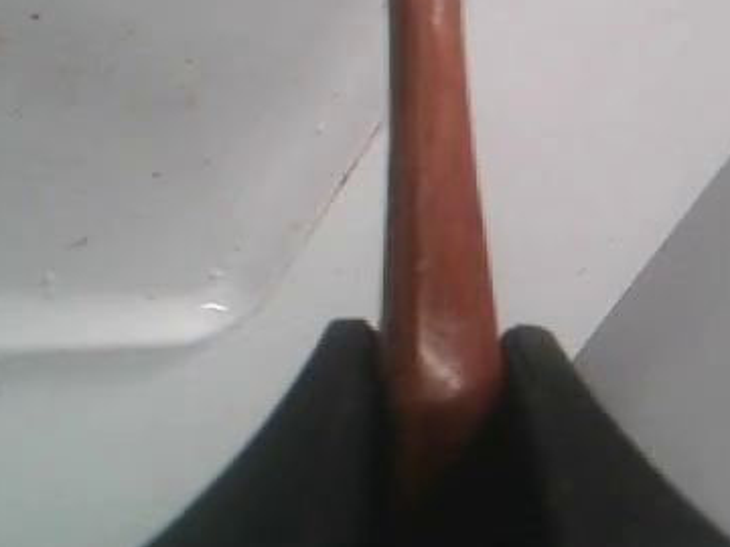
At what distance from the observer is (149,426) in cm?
39.9

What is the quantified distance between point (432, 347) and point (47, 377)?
0.270m

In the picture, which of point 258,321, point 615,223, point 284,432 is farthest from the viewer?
point 615,223

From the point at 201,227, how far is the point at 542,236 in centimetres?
20.0

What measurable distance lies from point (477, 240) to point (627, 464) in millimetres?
30

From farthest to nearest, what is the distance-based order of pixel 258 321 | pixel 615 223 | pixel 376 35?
pixel 615 223 > pixel 258 321 > pixel 376 35

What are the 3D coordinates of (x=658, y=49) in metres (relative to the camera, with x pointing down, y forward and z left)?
(-0.101, 0.437, -0.132)

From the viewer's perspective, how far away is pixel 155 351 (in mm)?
371

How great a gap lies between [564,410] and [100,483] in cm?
33.7

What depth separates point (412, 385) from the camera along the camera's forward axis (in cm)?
10.3

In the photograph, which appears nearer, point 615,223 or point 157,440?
point 157,440

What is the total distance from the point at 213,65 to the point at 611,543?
0.248 m

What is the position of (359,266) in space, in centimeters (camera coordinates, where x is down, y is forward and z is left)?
(-0.3, 41.3, 0.2)

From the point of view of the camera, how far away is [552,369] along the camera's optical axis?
0.103 metres

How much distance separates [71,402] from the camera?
364 mm

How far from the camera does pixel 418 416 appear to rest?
0.338 ft

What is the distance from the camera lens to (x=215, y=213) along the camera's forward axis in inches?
13.51

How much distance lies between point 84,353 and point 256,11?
0.133 m

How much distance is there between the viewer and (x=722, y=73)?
48.7cm

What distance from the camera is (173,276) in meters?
0.351

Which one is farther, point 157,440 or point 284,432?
point 157,440

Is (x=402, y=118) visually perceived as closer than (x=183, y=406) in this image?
Yes

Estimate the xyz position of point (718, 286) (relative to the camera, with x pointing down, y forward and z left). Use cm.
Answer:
(1.2, 83.7, -30.1)
